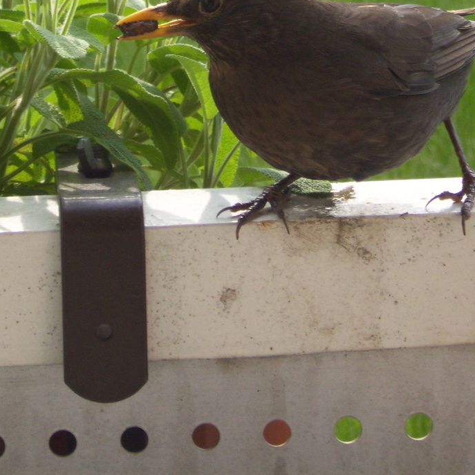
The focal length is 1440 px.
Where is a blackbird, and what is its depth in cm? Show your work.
Location: (329, 76)
Edge pixels: (117, 25), (454, 106)
Span in pixels = sqrt((454 - 117)**2 + (106 - 25)**2) = 347 px
Real span ~ 14.8 cm
Distance from the camera = focal length * real span / span in pixels = 1440 * 14.8 / 347 = 61.4 cm
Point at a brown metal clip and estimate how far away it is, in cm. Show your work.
Location: (101, 276)
Edge pixels: (88, 139), (110, 402)
Span in pixels = sqrt((110 - 88)**2 + (402 - 139)**2) = 264 px
Real span ~ 10.5 cm
Distance from the camera = focal length * real span / span in pixels = 1440 * 10.5 / 264 = 57.3 cm
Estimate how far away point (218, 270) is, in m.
0.584
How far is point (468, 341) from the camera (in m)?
0.594
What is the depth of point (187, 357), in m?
0.589
